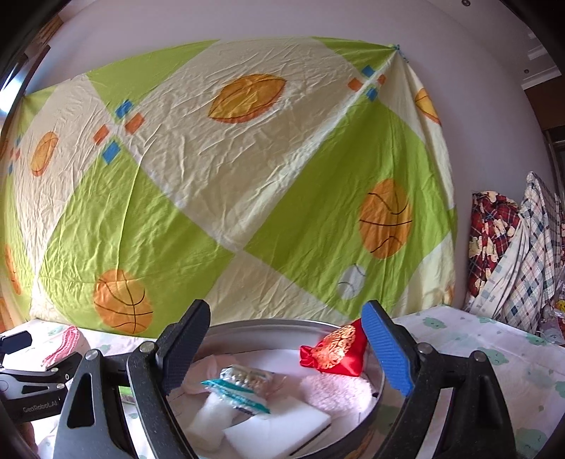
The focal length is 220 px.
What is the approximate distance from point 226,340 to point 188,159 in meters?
0.309

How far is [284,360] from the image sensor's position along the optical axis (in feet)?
1.001

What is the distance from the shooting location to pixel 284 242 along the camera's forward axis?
1.275 feet

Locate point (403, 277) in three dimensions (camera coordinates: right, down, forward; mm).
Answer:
(260, 75, 423)

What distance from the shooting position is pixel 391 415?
0.161m

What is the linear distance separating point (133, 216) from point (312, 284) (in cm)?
35.5

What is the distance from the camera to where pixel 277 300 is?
0.399 meters

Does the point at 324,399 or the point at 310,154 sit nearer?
the point at 324,399

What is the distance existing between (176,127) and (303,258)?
13.45 inches

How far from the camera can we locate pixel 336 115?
37.3cm

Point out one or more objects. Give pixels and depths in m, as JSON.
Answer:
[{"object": "round tin", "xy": [268, 326], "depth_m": 0.335}, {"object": "red pouch", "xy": [335, 352], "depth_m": 0.220}]

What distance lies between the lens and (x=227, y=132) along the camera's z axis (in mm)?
337

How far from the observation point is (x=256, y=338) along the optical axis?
33.4cm

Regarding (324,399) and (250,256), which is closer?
(324,399)

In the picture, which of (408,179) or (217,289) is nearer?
(217,289)

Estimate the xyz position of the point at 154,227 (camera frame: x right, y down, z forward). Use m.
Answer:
(-0.221, -0.027, 0.320)

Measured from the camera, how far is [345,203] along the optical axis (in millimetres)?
405

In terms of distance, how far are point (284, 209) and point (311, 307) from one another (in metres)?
0.192
